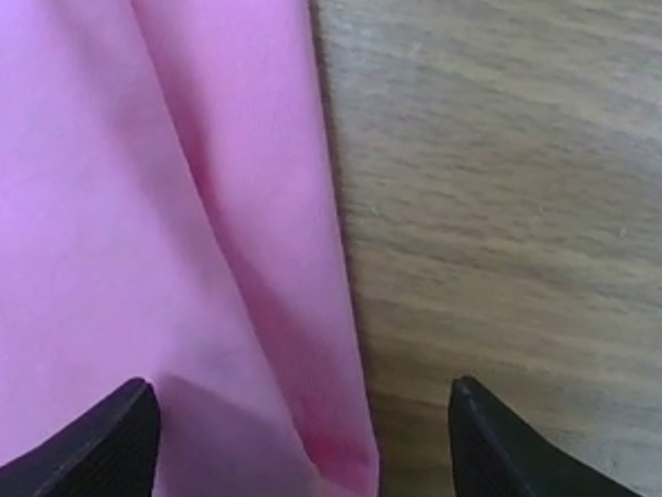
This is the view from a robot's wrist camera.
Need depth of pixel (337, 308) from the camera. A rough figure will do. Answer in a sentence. Looking through the camera, pixel (337, 308) is about 0.17 m away.
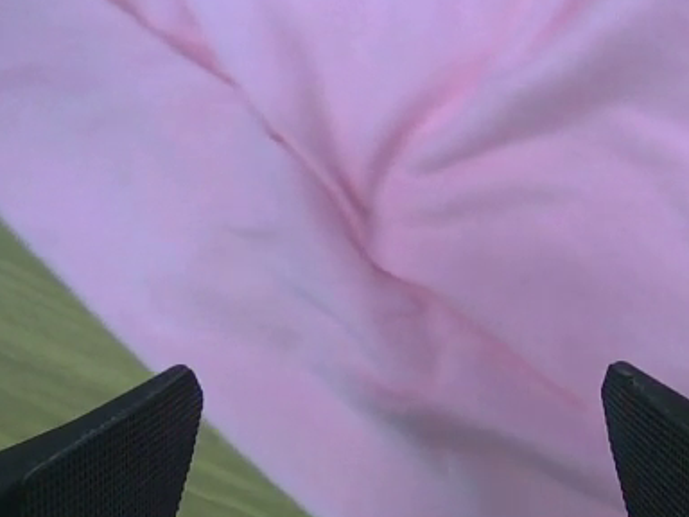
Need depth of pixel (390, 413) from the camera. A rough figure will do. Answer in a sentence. Looking through the camera, pixel (390, 413) is about 0.22 m away.
